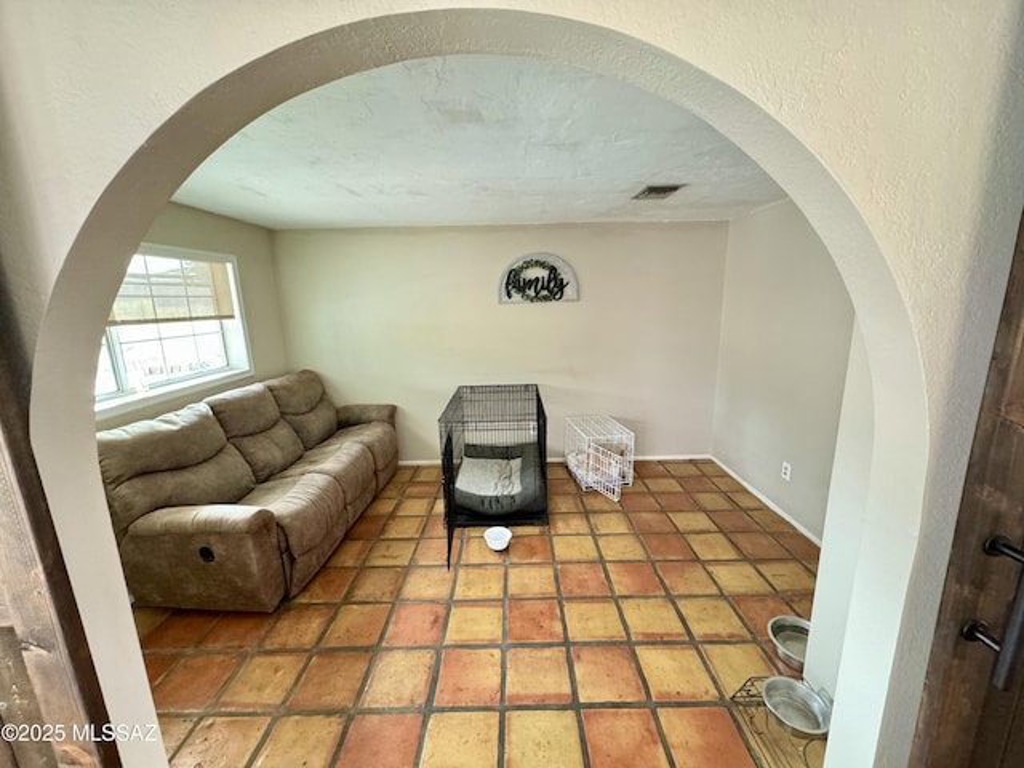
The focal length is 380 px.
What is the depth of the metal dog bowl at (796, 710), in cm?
138.3
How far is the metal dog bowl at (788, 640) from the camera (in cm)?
169.4
